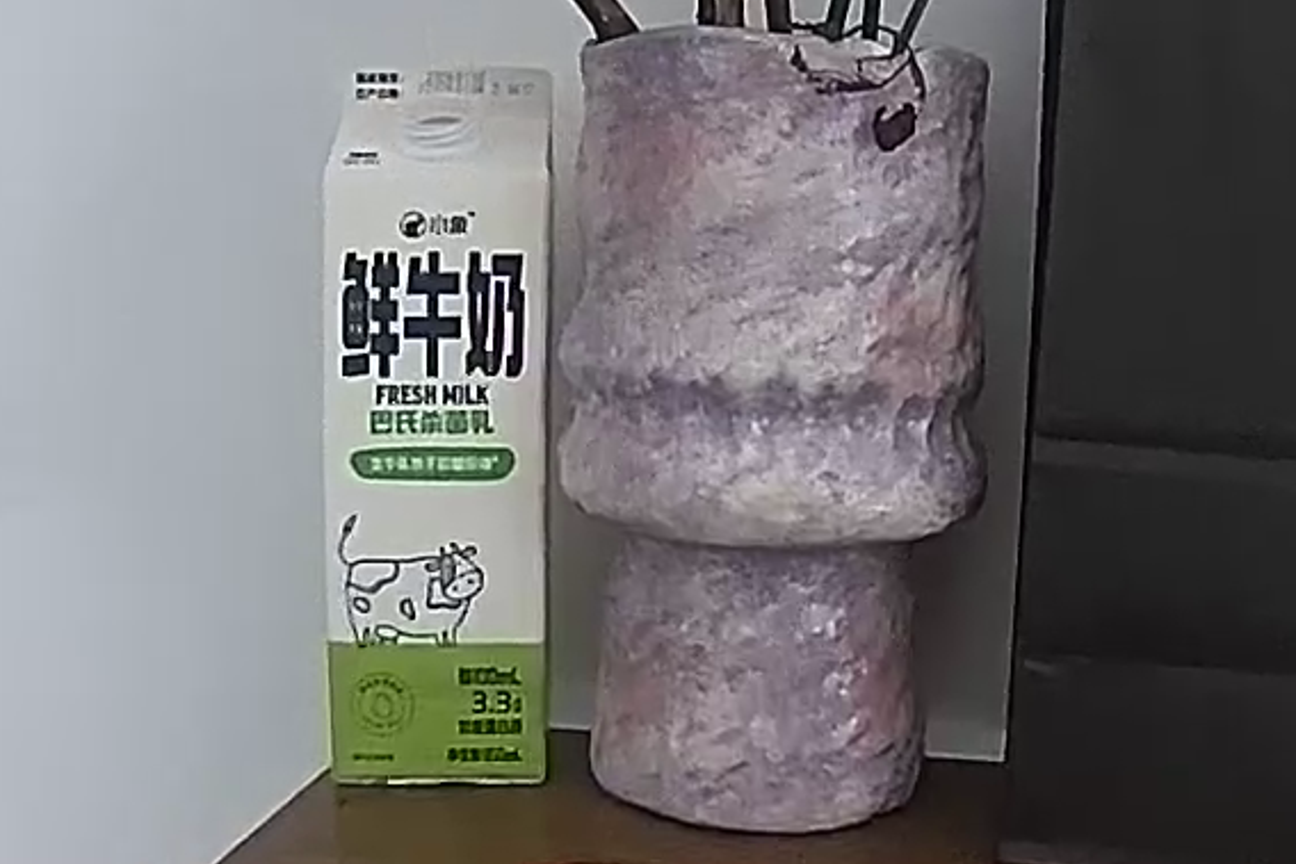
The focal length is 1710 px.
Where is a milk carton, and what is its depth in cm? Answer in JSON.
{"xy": [443, 158], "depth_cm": 51.3}
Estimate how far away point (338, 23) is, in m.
0.594
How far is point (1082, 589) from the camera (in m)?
0.495
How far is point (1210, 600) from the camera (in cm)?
49.2
